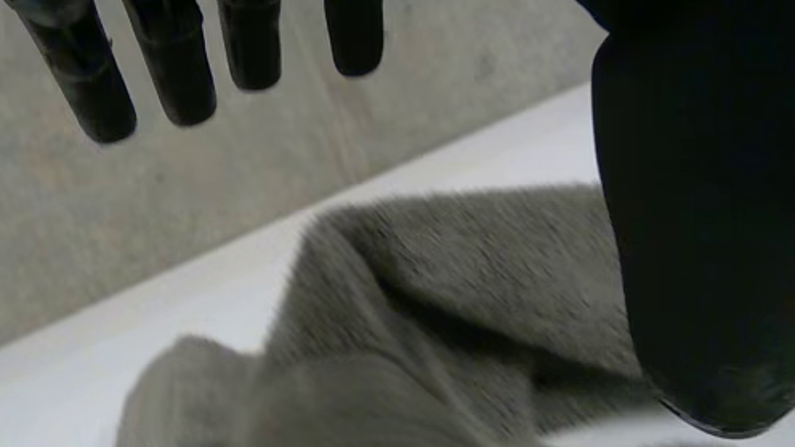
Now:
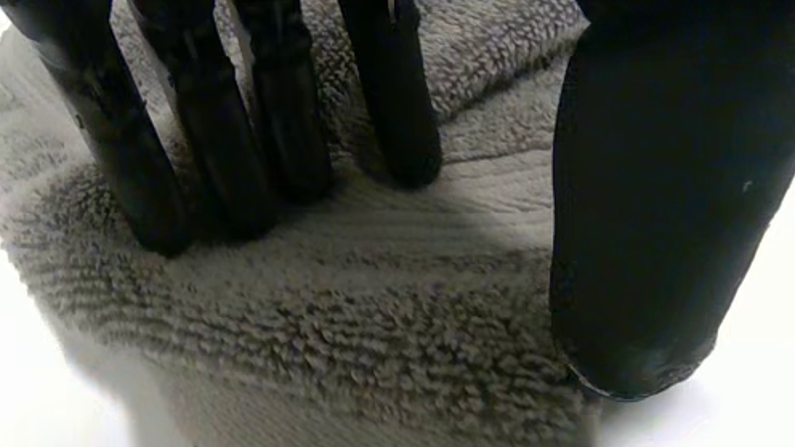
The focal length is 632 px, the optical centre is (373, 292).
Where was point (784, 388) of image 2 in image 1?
out of view
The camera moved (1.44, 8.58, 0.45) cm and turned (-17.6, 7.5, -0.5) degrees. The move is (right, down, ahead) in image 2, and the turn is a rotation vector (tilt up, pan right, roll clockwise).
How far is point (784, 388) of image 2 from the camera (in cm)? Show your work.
Match in image 1: out of view, so can't triangulate
Estimated depth ≈ 11.0 cm
